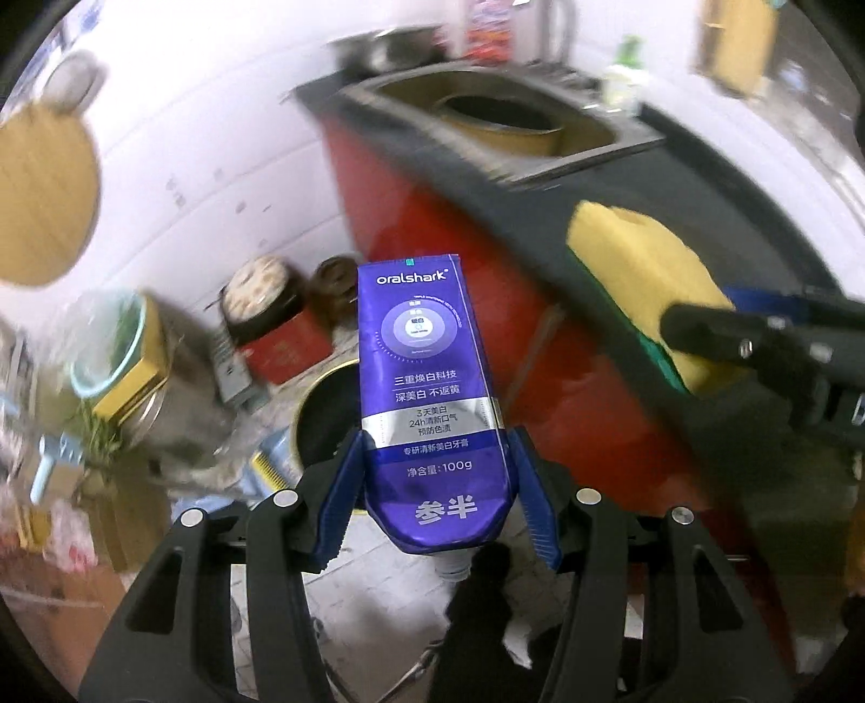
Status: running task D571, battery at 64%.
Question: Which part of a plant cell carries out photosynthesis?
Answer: The chloroplast

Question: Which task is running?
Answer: Task D571

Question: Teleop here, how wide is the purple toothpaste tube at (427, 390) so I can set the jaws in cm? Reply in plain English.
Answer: Measured across, the purple toothpaste tube at (427, 390) comes to 5.1 cm.

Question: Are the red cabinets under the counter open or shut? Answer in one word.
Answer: Shut

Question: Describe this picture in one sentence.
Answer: In a kitchen with a dark counter and a sink, one gripper holds a purple toothpaste tube while another gripper on the right holds a yellow and green sponge.

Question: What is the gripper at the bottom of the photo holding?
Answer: It is holding a purple tube of Oralshark toothpaste.

